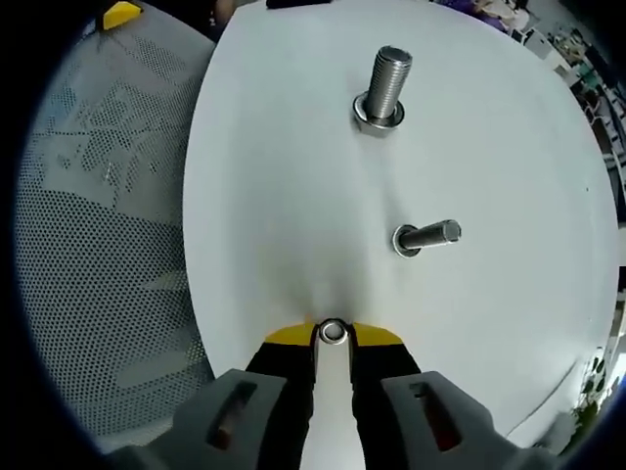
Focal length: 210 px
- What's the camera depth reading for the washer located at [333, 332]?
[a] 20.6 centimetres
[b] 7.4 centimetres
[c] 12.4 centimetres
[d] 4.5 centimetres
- [c] 12.4 centimetres
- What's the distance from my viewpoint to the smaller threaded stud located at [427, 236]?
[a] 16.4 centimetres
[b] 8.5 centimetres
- [b] 8.5 centimetres
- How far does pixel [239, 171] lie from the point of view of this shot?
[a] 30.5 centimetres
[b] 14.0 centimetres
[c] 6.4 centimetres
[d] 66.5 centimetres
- [b] 14.0 centimetres
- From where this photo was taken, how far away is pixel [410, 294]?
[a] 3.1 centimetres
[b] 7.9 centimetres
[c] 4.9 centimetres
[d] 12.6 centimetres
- [d] 12.6 centimetres
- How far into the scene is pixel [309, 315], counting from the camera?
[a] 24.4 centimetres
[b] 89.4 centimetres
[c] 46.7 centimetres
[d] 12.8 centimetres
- [d] 12.8 centimetres
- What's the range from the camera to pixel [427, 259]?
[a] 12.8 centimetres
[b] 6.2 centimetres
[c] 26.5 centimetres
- [a] 12.8 centimetres
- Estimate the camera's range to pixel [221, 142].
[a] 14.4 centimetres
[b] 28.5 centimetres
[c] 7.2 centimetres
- [a] 14.4 centimetres
